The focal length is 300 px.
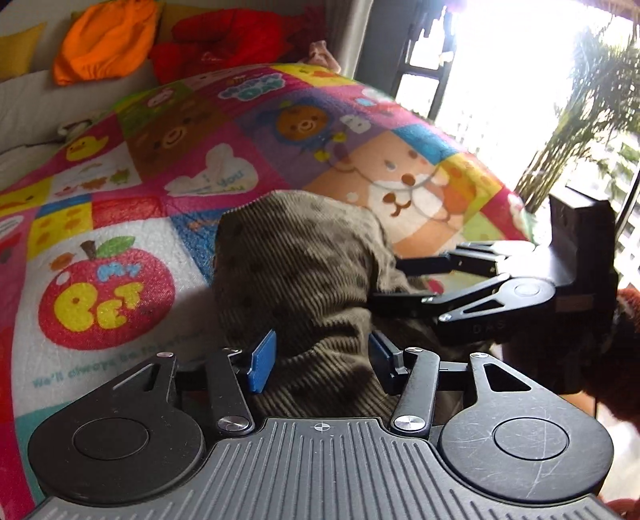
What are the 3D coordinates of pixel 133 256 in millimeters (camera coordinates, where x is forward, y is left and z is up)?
(242, 175, 9)

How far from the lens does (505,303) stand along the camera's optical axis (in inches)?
6.15

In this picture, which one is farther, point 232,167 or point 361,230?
point 232,167

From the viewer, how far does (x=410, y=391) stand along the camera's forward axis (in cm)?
7.4

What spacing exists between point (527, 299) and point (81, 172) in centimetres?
70.7

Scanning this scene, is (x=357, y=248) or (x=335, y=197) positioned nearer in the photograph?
(x=357, y=248)

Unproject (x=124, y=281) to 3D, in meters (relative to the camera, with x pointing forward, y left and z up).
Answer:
(0.215, 0.167, -0.013)

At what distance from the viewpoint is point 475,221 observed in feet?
1.29

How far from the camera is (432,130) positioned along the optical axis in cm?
48.1

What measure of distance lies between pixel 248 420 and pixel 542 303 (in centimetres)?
17.2

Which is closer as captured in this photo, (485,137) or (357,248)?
(357,248)

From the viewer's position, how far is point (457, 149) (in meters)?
0.46

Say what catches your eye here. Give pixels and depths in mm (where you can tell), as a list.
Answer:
- colourful play mat (119, 199): 333 mm
- bright window (520, 80)

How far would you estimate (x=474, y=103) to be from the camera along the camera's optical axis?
205.6cm

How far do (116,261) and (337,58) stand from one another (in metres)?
0.83

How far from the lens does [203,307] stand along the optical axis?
0.734 ft

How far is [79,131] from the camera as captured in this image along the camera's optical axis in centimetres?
55.2

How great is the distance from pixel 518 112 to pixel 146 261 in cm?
246.2
